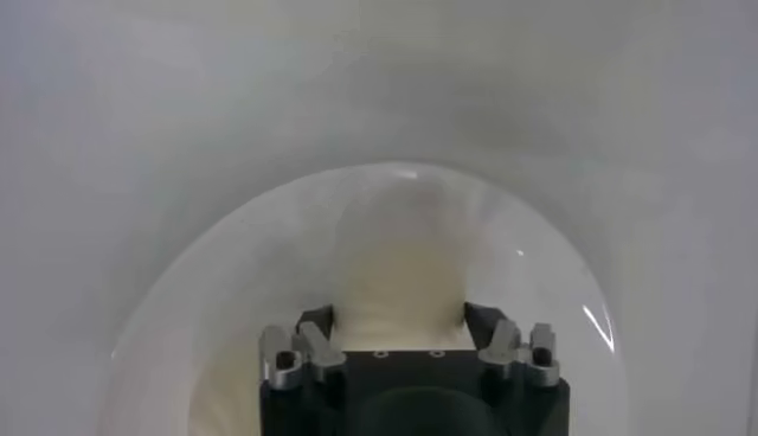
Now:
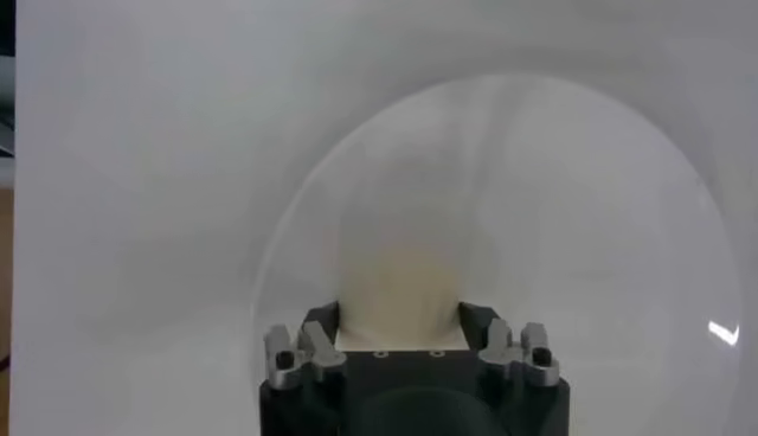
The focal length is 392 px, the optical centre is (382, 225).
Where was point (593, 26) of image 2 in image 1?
[486, 108]
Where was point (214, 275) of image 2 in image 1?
[63, 368]
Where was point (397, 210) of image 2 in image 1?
[270, 298]
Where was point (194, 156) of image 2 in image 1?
[44, 239]
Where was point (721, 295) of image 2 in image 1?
[611, 378]
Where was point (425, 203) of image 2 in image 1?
[302, 290]
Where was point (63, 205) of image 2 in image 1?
out of view
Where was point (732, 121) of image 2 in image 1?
[622, 204]
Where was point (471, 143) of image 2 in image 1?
[351, 230]
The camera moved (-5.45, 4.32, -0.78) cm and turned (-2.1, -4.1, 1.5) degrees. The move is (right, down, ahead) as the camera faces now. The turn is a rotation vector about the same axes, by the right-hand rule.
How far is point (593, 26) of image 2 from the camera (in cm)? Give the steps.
Match in image 1: (486, 108)
Lens distortion: small
Corrected for the turn = (486, 108) rotated by (2.1, 4.1, -1.5) degrees = (515, 86)
Shift in x = 515 − 593 = -78 px
Pixels from centre = 515 − 382 = 133 px
Depth = (focal length × move right − pixels from centre × move ahead) ÷ shift = (392 × (-5.45) − 133 × (-0.78)) ÷ (-78) = (-2136.4 − (-103.74)) ÷ (-78) = -2032.66 ÷ (-78) = 26.1 cm
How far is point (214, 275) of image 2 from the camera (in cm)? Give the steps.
Match in image 1: (63, 368)
Lens distortion: small
Corrected for the turn = (63, 368) rotated by (2.1, 4.1, -1.5) degrees = (114, 352)
Shift in x = 114 − 214 = -100 px
Pixels from centre = 114 − 382 = -268 px
Depth = (focal length × move right − pixels from centre × move ahead) ÷ shift = (392 × (-5.45) − (-268) × (-0.78)) ÷ (-100) = (-2136.4 − 209.04) ÷ (-100) = -2345.44 ÷ (-100) = 23.5 cm
